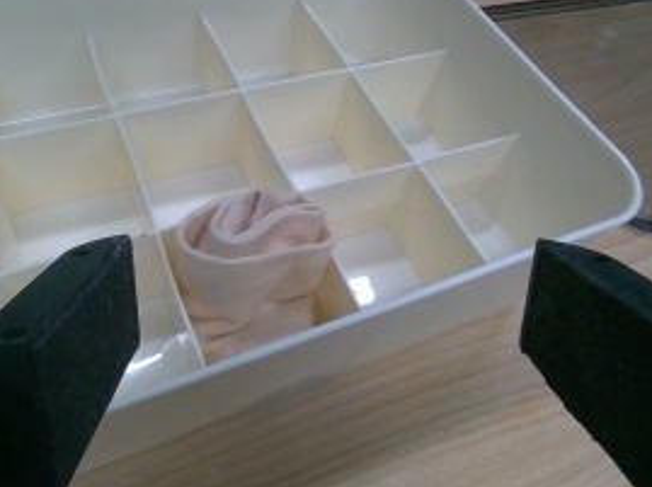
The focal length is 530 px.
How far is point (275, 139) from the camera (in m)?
0.276
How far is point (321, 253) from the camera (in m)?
0.186
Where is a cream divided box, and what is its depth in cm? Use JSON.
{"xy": [15, 112], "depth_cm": 27.2}
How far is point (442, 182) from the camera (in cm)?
25.0
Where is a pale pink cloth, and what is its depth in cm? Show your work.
Position in the image: (255, 238)
Edge pixels: (183, 292), (331, 239)
Apparent size = √((331 - 183)² + (292 - 239)²) = 157 px
Physical size ≈ 5.5 cm
Distance = focal length × physical size / apparent size = 530 × 5.5 / 157 = 18.6 cm
